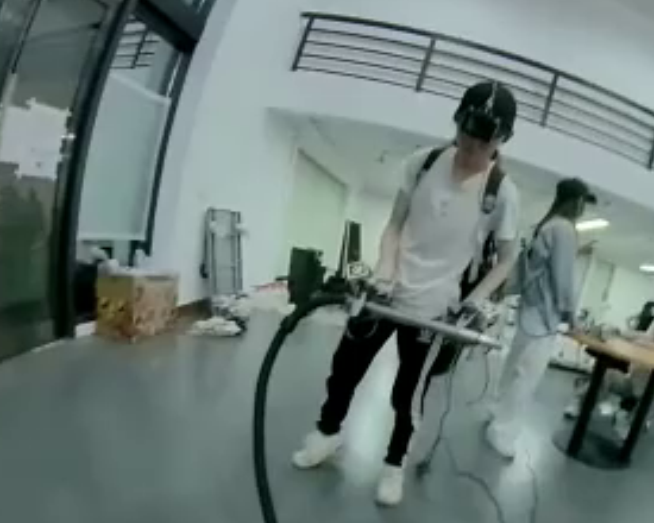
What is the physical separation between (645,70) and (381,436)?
5.558m

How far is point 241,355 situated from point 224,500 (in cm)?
174.3

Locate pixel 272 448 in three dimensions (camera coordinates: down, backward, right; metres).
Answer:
(0.859, -1.673, -0.316)

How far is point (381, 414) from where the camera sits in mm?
2114

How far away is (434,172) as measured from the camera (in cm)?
120.6

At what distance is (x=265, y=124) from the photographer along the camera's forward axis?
4740 millimetres

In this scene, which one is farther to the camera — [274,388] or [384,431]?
[274,388]

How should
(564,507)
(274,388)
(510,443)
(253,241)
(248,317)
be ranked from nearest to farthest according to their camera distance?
(564,507), (510,443), (274,388), (248,317), (253,241)

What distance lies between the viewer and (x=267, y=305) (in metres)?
4.798

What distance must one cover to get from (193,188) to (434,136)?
255.8 centimetres

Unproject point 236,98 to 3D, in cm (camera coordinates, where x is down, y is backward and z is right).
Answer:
(-168.3, -406.3, -100.3)

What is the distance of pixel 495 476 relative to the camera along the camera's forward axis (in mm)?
1407

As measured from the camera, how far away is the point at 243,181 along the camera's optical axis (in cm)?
461.9

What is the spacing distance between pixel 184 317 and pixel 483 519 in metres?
3.418

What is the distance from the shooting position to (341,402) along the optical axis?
4.824ft

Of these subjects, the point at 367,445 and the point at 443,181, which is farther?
the point at 367,445

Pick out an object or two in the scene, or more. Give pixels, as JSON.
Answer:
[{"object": "rising hose", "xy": [262, 433]}]

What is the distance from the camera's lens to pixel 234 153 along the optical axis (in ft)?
14.145
